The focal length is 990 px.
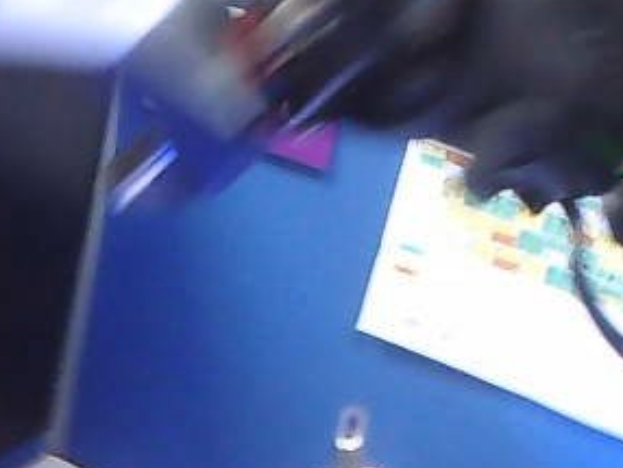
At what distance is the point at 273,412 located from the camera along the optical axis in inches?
34.35

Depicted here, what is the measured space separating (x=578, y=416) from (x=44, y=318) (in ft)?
1.255

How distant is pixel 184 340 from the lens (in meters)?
0.905

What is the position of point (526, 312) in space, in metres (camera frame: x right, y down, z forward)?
(0.161, 0.060, 0.738)

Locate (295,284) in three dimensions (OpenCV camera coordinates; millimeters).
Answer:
(-13, 41, 834)

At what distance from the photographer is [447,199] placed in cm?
74.9

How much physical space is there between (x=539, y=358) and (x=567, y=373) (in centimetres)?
2.4

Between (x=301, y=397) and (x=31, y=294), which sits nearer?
(x=31, y=294)

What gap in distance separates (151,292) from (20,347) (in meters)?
0.273

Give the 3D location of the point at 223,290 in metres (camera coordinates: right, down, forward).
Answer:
(-0.074, 0.048, 0.872)

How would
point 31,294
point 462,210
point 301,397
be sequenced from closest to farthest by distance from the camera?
point 31,294
point 462,210
point 301,397

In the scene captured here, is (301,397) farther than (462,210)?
Yes

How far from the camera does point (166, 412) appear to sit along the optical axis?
36.70 inches

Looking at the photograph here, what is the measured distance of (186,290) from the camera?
2.924 feet

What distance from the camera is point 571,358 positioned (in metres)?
0.729

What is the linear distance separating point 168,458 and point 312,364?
7.32 inches

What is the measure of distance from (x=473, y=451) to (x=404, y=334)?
0.349ft

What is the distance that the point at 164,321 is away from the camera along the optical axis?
0.912m

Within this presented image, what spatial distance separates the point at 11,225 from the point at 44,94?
0.077 meters

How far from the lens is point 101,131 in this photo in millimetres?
624

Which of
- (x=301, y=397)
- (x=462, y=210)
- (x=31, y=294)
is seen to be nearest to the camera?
(x=31, y=294)

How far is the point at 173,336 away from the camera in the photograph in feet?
2.985
